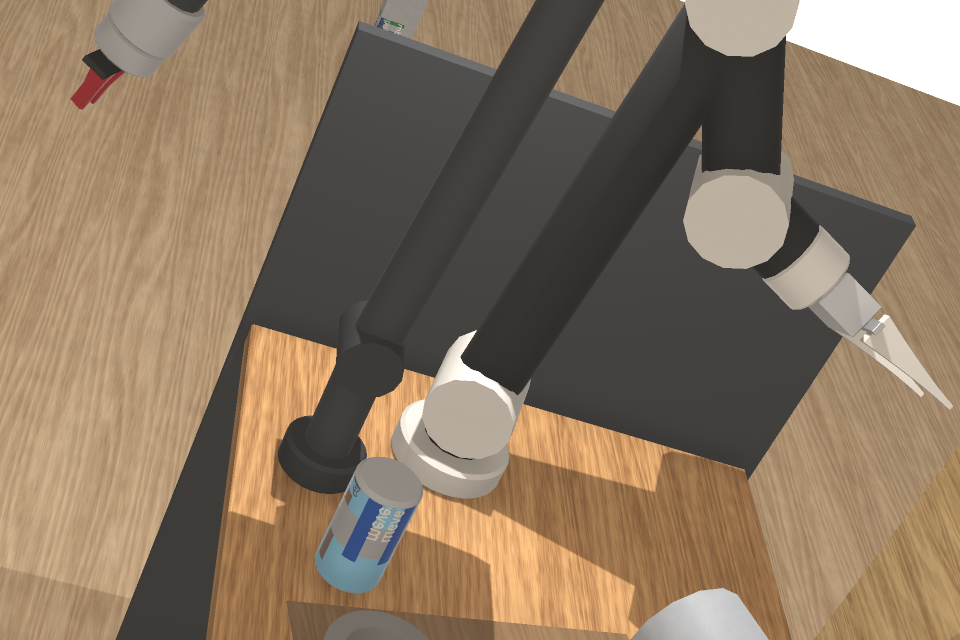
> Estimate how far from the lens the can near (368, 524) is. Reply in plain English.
The can near (368, 524) sits about 142cm away.
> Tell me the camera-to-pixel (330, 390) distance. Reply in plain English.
Pixel (330, 390) sits about 153cm away.
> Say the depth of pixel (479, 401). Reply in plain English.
Close to 158cm.
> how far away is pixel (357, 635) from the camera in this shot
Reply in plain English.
138cm, roughly.
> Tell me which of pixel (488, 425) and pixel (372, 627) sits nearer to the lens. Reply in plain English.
Pixel (372, 627).
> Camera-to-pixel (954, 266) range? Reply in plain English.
Looks like 487cm.
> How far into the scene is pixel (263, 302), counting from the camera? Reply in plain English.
Somewhere near 173cm.
